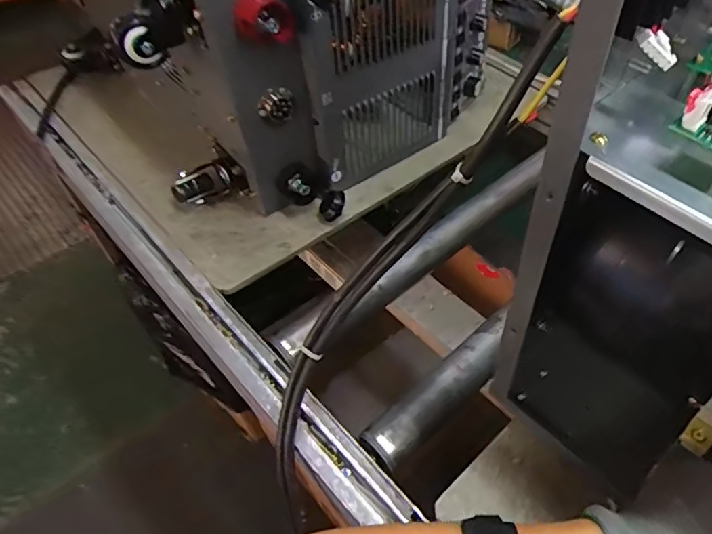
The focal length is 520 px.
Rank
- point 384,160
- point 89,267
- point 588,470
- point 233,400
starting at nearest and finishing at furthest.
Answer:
point 588,470 → point 384,160 → point 233,400 → point 89,267

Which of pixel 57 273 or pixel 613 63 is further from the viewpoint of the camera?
pixel 57 273

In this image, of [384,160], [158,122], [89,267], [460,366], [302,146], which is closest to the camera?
[460,366]

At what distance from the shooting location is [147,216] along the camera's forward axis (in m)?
0.69

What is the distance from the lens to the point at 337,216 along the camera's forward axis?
635 mm

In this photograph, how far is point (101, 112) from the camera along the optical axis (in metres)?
0.87

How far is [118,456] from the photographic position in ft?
4.21

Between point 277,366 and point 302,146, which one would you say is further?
point 302,146

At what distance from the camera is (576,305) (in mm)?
399

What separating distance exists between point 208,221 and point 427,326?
0.40 meters

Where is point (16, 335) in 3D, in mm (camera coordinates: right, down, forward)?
(-926, 187, 1657)

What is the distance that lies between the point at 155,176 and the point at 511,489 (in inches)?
22.21

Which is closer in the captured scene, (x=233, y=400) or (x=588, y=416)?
(x=588, y=416)

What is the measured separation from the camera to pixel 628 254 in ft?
1.08

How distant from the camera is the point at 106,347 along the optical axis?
160.0 cm

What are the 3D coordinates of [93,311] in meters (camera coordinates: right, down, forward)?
(-0.705, 0.118, 1.598)

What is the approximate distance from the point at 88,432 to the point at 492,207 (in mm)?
1198

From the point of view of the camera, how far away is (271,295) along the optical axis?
89.8cm

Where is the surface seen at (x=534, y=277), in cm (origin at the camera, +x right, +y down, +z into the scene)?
(12.2, 0.7, 33.6)

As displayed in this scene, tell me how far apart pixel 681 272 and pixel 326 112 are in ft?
1.37

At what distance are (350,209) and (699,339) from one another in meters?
0.42

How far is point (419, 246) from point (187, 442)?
3.021ft

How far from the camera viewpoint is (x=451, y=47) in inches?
26.10
